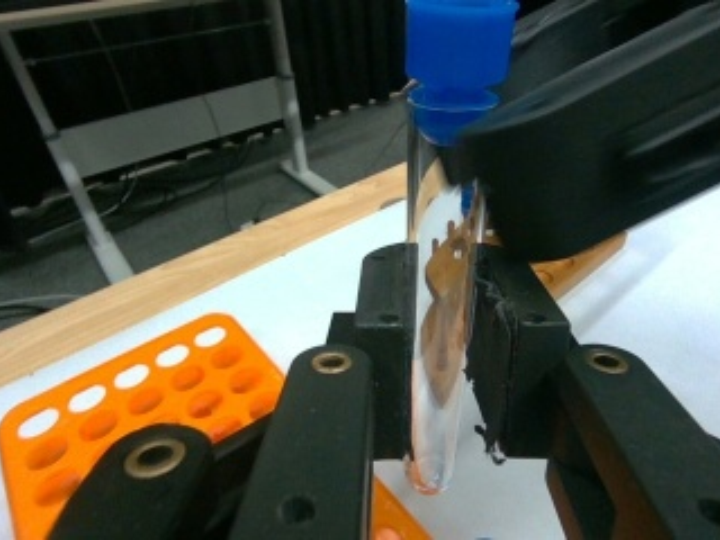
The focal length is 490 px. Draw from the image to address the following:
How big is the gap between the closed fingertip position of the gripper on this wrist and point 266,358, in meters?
0.176

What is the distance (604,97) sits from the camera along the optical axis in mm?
61

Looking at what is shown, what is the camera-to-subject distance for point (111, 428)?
0.812 ft

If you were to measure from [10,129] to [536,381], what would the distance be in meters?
2.195

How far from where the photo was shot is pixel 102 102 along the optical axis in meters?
1.769

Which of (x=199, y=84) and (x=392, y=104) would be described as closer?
(x=199, y=84)

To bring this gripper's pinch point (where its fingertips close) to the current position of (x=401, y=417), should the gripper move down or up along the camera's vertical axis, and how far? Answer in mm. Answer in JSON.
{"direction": "down", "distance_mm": 18}

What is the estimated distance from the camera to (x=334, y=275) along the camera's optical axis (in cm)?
40.6

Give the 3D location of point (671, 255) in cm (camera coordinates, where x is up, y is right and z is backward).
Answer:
(1.2, 25.9, -38.8)

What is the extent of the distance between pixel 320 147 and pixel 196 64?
599 millimetres

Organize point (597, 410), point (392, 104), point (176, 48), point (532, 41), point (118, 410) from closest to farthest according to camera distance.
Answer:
1. point (597, 410)
2. point (532, 41)
3. point (118, 410)
4. point (176, 48)
5. point (392, 104)

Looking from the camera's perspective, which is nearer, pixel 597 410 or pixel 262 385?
pixel 597 410

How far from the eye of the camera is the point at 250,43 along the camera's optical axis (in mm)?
2076

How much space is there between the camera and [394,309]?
8.2cm

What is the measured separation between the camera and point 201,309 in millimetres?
386

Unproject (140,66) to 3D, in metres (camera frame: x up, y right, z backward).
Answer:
(0.737, -0.790, -1.818)

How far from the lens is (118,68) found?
69.31 inches

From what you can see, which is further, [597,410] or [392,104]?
[392,104]

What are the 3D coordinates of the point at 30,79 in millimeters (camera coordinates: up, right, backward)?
(504, -870, -1350)

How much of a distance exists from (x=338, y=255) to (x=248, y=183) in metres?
1.670

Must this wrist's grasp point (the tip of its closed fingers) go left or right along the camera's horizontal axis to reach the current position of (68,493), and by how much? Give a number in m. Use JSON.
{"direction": "left", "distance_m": 0.143}

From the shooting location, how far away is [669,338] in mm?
316

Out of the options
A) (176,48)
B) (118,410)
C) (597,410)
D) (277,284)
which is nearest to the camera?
(597,410)

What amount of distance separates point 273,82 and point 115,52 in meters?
0.539

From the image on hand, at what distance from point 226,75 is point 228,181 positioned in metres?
0.442

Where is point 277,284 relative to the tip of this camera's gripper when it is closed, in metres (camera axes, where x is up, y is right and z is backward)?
(-0.004, -0.084, -0.291)
